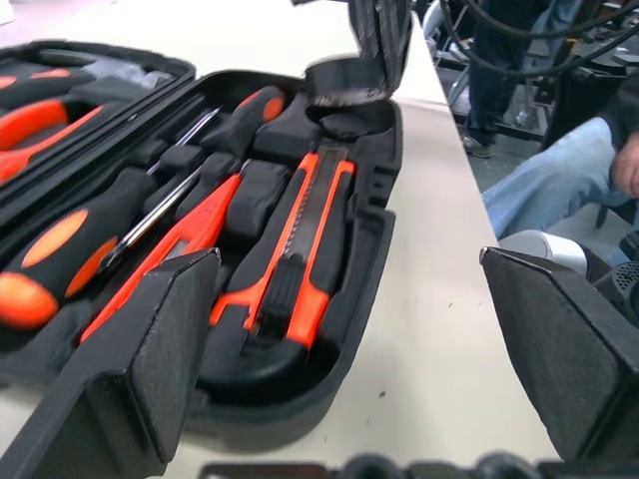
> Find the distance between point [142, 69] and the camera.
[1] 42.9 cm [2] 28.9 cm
2
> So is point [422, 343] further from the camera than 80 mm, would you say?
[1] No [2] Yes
2
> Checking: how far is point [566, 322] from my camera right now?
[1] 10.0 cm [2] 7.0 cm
2
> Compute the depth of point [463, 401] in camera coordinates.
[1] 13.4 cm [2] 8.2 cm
1
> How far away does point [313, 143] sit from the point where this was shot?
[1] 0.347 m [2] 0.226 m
2
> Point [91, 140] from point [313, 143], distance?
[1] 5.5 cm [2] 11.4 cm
2
